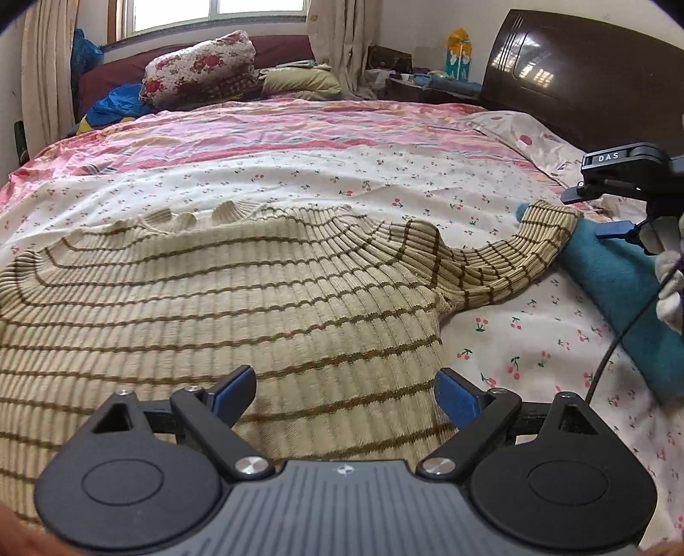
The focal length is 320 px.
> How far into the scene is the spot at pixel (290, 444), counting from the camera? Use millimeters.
In this image, the depth of the spot at pixel (290, 444) is roughly 149 mm.
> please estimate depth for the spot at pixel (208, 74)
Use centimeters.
The distance from the camera to the spot at pixel (208, 74) is 111.5 cm.
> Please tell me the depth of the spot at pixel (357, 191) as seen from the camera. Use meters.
The estimated depth of the spot at pixel (357, 191) from the camera is 0.398 m.
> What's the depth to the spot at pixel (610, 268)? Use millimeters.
Measured from the camera, the spot at pixel (610, 268) is 243 mm away.
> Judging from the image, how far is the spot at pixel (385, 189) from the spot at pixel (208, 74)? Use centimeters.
The estimated distance from the spot at pixel (208, 74) to the spot at pixel (385, 189) is 134.1 cm.
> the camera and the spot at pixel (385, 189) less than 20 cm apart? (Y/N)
N.
